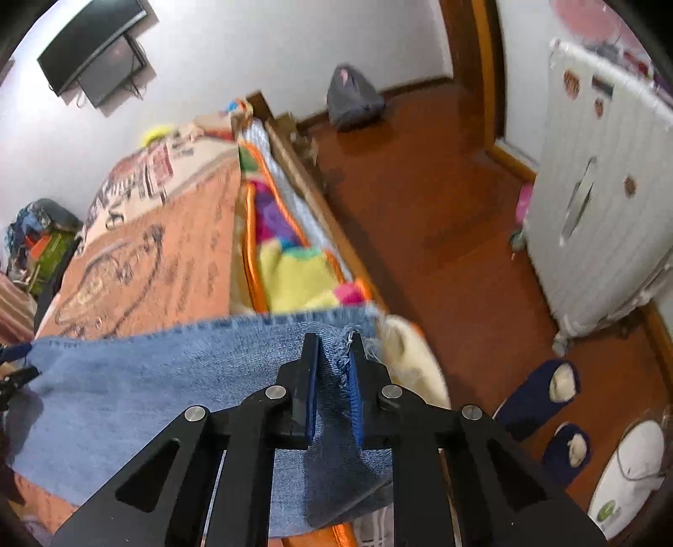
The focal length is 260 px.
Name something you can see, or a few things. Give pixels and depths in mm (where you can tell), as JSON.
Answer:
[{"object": "bright patchwork blanket", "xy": [290, 269], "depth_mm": 245}, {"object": "grey bag", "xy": [353, 101], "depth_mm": 1187}, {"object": "pants", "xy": [147, 379], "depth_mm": 130}, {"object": "white suitcase", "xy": [597, 211]}]

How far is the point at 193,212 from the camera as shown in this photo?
289mm

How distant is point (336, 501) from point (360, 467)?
0.85 inches

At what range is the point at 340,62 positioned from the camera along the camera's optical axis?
1.228m

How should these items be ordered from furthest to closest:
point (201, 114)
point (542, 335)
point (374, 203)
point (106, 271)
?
point (201, 114)
point (374, 203)
point (542, 335)
point (106, 271)

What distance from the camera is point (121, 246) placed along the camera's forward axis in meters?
0.308

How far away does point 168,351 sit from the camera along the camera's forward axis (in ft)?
0.455

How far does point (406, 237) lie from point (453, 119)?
94.5 cm

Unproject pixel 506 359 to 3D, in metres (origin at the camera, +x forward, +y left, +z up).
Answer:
(0.515, -0.443, -0.199)

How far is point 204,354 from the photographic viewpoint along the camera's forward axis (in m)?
0.136

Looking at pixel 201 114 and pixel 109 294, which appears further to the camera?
pixel 201 114

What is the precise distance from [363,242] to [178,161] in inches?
24.75

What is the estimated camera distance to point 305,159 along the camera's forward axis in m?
0.872

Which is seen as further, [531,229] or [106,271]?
[531,229]

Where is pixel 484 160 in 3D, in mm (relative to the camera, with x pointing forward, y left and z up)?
(893, -676, 519)

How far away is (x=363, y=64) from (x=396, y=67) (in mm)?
270

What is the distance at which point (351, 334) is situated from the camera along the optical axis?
0.139 metres

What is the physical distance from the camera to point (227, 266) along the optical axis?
201 millimetres
